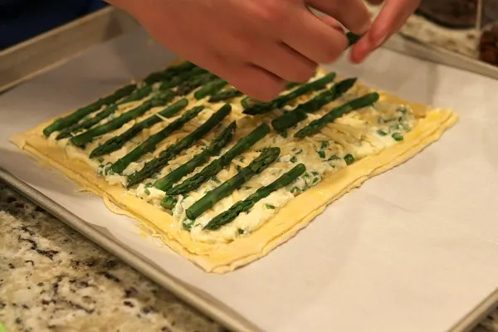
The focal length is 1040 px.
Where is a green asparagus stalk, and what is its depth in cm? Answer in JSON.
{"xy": [122, 119], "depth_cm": 85.5}
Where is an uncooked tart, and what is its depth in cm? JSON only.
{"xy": [230, 154], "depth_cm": 80.1}
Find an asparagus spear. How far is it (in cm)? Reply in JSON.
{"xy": [105, 112], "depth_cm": 86.9}
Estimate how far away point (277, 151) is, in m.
0.801
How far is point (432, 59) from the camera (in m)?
0.928
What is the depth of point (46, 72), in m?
0.939
